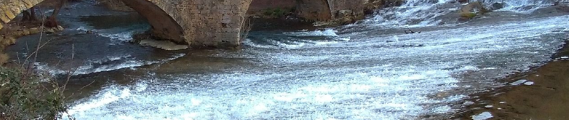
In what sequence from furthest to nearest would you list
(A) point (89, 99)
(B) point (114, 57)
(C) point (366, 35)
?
1. (C) point (366, 35)
2. (B) point (114, 57)
3. (A) point (89, 99)

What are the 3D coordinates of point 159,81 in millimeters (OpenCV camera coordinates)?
(-2218, 387, 11031)

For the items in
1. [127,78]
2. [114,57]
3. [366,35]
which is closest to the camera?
[127,78]

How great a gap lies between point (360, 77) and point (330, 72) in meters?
0.69

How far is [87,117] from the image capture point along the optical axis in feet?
28.1

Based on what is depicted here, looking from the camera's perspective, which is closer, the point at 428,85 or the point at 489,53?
the point at 428,85

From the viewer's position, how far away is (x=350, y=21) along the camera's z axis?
63.2 ft

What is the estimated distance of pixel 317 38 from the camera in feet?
53.7

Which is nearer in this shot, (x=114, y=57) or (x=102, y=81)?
(x=102, y=81)

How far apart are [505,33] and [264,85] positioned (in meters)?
7.19

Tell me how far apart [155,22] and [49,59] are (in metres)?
2.79

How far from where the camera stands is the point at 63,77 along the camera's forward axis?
11.3 metres

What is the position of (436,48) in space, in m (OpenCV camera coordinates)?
(3.25, -0.24, 13.55)

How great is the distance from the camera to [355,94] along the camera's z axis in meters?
9.70

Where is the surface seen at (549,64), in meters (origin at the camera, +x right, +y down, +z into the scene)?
(4.81, 0.08, 11.59)

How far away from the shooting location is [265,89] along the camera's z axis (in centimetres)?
1016

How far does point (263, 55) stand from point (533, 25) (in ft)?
23.0

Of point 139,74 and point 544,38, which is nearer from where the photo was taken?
point 139,74

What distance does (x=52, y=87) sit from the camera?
5552 mm

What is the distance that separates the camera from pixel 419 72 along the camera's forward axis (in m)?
11.2

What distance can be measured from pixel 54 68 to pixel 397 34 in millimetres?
8375

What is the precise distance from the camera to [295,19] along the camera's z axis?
2055cm

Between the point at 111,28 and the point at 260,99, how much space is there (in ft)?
32.6
